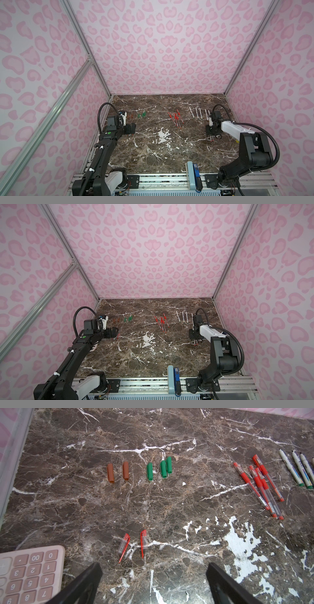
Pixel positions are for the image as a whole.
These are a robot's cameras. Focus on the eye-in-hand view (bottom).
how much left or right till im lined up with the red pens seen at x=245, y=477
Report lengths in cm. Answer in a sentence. To line the gripper up with the red pens seen at x=245, y=477, it needs to move 26.8 centimetres right.
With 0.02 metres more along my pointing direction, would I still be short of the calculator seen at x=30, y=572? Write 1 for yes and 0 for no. 1
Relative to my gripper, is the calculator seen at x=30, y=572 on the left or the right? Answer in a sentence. In this image, the calculator seen at x=30, y=572 sits on the gripper's left.
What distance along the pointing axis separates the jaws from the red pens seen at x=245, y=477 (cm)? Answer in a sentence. The forward offset of the red pens seen at x=245, y=477 from the gripper's fingertips along the gripper's pointing direction is 24.8 centimetres.
